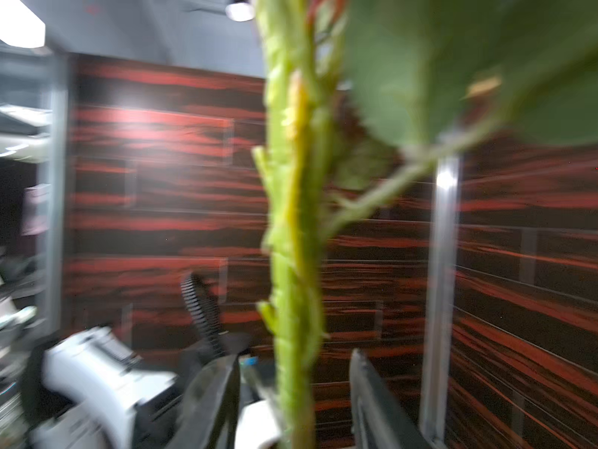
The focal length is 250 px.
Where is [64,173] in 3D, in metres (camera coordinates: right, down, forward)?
(-0.531, -0.108, 0.545)

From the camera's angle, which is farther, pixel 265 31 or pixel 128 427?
pixel 128 427

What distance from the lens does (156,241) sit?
2.003 ft

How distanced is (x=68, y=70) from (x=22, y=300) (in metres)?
0.54

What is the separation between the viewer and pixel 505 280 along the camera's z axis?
1.972 feet

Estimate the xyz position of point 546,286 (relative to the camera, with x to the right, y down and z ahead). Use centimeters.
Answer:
(49.2, 11.4, 51.9)

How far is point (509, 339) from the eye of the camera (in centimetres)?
59.0

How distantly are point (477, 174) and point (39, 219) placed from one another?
3.526 ft

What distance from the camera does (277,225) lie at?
7.5cm

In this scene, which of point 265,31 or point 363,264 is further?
point 363,264

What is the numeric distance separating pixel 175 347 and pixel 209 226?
0.30 m

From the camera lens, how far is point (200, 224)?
2.072ft

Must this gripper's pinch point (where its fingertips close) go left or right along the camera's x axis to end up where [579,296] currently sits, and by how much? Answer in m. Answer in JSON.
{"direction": "right", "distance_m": 0.504}

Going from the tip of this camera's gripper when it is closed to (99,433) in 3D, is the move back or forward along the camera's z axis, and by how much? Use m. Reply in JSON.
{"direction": "forward", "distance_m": 0.239}

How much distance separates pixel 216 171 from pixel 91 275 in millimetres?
378

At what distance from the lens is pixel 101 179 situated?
0.57 m

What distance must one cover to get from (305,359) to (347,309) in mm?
697

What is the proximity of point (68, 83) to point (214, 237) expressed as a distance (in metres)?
0.45

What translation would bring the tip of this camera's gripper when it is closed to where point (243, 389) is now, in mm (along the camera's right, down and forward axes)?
(-45, 82, 120)

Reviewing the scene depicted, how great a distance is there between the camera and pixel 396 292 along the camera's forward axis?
77.1 centimetres

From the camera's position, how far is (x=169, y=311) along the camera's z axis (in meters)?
0.63

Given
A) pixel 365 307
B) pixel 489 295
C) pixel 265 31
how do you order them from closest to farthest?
pixel 265 31, pixel 489 295, pixel 365 307

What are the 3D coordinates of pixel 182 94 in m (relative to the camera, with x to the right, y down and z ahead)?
(-0.286, -0.299, 0.604)

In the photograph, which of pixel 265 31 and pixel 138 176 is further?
pixel 138 176

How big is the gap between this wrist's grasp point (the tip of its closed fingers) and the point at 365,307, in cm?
70.9

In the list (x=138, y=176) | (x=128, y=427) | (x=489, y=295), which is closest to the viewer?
(x=128, y=427)

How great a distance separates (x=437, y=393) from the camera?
779mm
